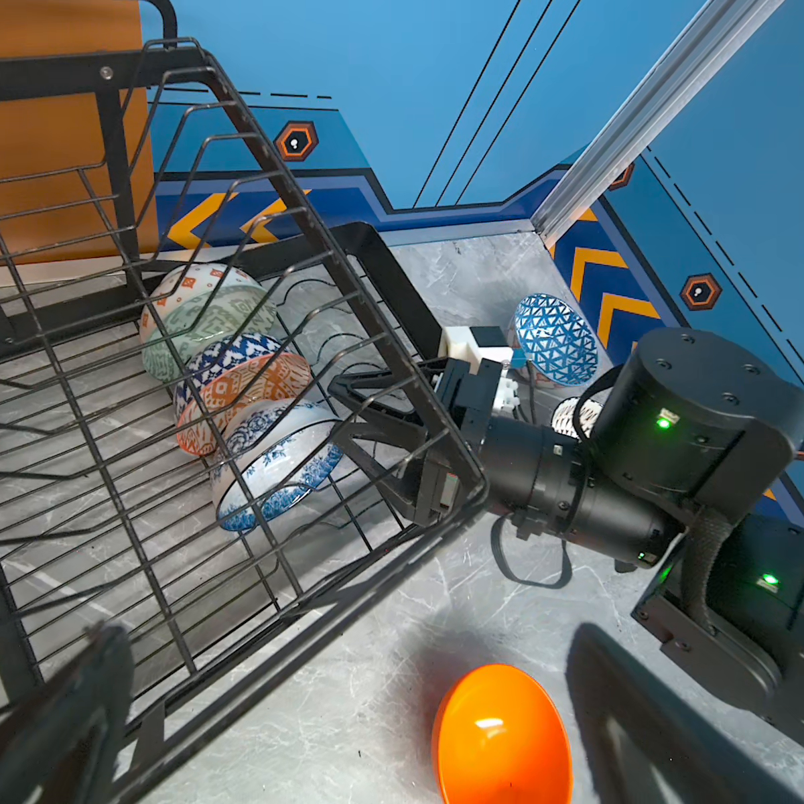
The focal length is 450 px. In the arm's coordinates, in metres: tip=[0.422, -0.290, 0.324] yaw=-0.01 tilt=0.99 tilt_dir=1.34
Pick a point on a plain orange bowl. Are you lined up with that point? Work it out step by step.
Plain orange bowl: pixel (501, 746)
Going straight down, the gripper lands at: (291, 654)
Offset right in the picture: about 0.224 m
Offset up in the picture: about -0.065 m
Picture right, in the arm's axes = (cos(yaw), sin(yaw)) = (cos(-0.01), sin(-0.01)) = (1.000, -0.010)
Picture up, in the arm's axes = (-sin(yaw), cos(yaw)) = (0.010, 1.000)
Move = offset right * picture right + offset up * picture up = 0.224 * (1.000, -0.010) + (-0.065) * (0.010, 1.000) = (0.223, -0.067) m
Goal = tip + move = (0.422, -0.290) + (0.223, -0.067) = (0.645, -0.357) m
Length of the move = sqrt(0.223^2 + (-0.067)^2) = 0.233 m
Lined up (within 0.02 m)? 0.233 >= 0.02, so no
